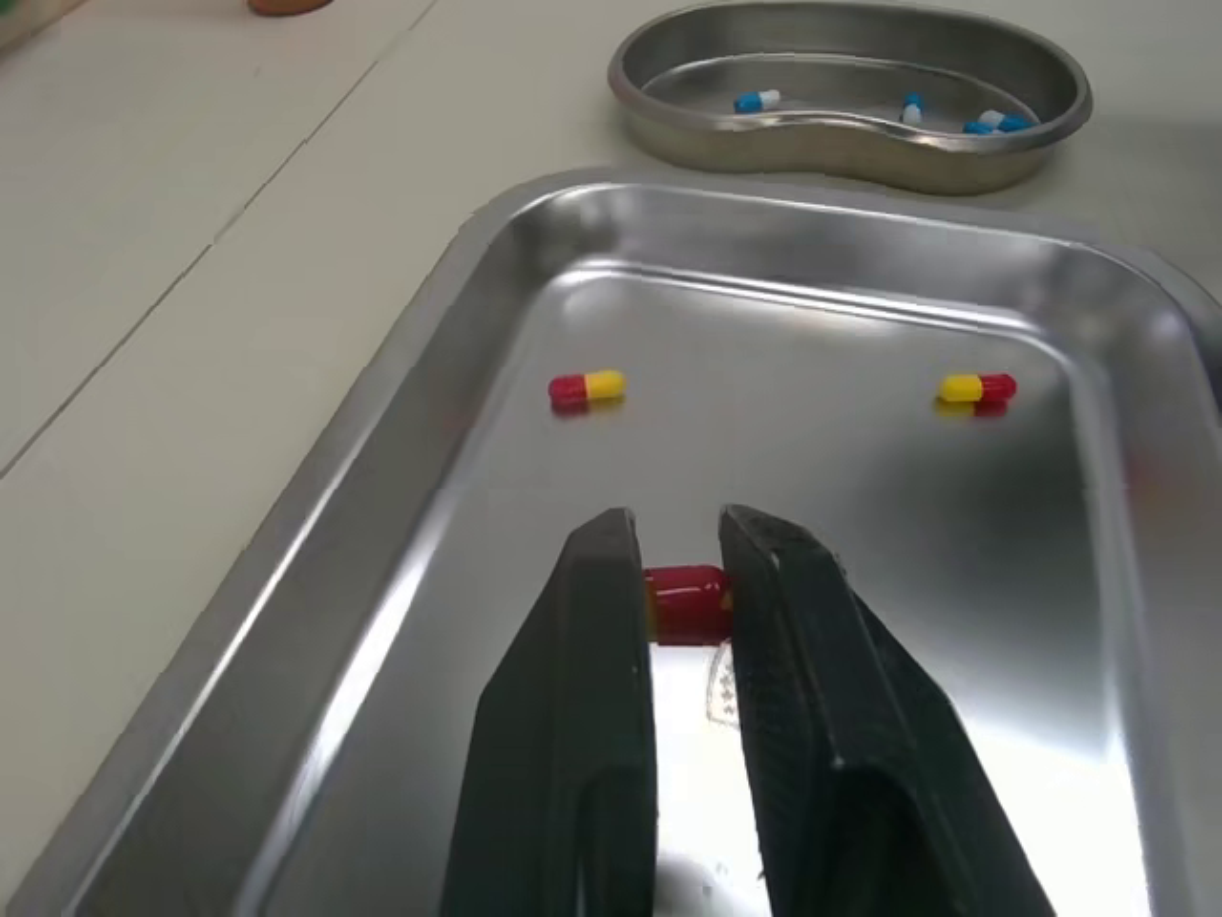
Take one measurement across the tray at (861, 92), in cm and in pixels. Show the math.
Actual size ≈ 17.1 cm
Endpoints: (609, 67), (1088, 116)
Size in pixels = √((1088 − 609)² + (116 − 67)²) = 481 px
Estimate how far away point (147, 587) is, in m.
0.18
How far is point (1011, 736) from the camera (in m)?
0.15
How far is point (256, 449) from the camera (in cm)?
20.5
